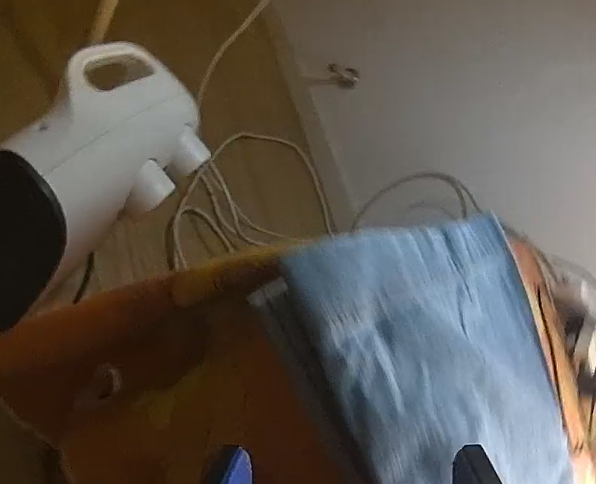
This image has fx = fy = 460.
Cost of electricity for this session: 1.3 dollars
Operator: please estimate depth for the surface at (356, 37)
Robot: I'd say 35.3 inches.
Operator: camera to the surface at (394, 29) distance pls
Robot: Estimated at 33.4 inches.
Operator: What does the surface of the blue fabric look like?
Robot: It looks like faded denim, with uneven lighter and darker blue patches.
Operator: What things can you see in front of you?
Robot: I can see a white device with a loop-shaped opening, a piece of blue fabric, an orange-brown surface, some pale cables, a wooden-looking floor and a pale wall.
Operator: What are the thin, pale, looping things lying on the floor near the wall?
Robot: They look like cables or cords.
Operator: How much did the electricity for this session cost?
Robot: The electricity for this session cost 1.3 dollars.
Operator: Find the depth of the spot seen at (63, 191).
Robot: Close to 7.6 inches.
